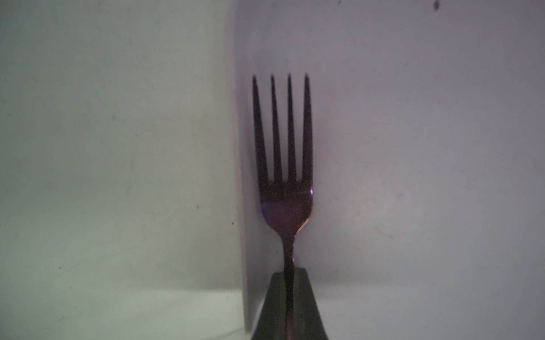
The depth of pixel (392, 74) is 2.9 inches.
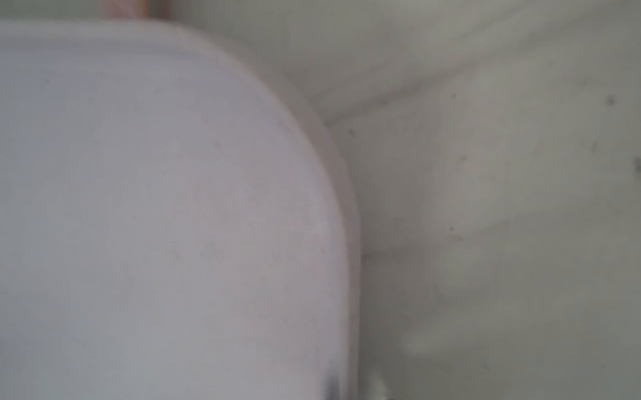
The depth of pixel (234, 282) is 3.6 inches.
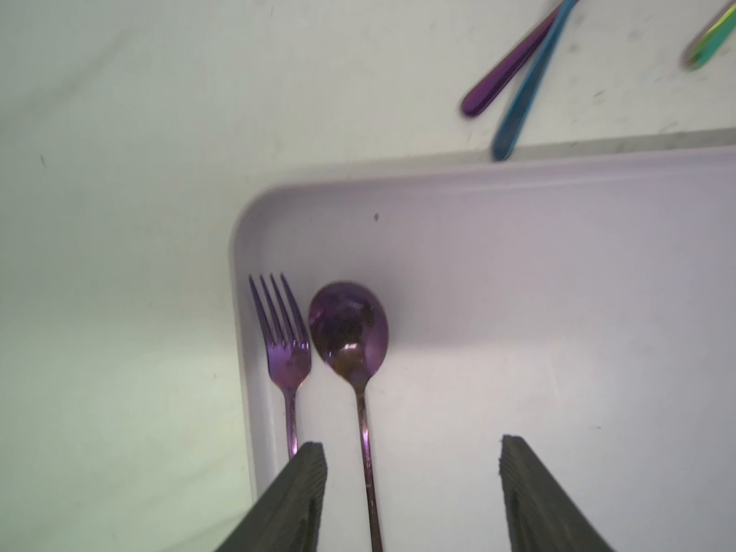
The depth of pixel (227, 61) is 6.3 inches.
